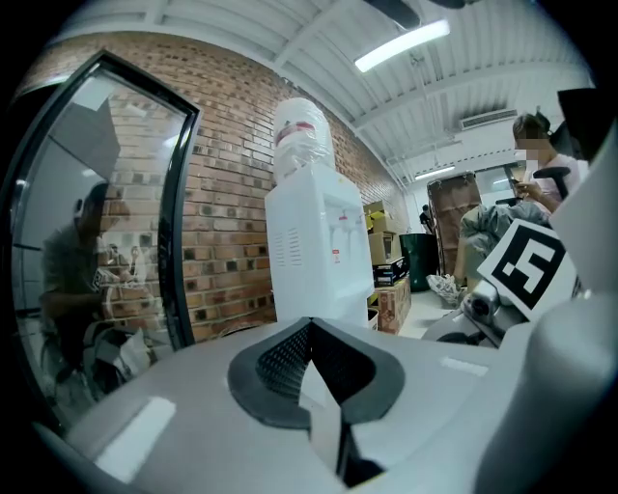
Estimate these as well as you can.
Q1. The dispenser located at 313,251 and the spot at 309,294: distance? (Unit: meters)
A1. 0.125

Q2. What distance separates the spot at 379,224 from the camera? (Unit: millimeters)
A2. 1000

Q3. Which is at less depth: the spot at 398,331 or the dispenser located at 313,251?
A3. dispenser located at 313,251

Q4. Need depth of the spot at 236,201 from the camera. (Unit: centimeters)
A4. 62.3

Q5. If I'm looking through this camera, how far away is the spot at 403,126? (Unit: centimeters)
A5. 232.9

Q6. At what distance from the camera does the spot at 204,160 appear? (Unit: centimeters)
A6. 52.4

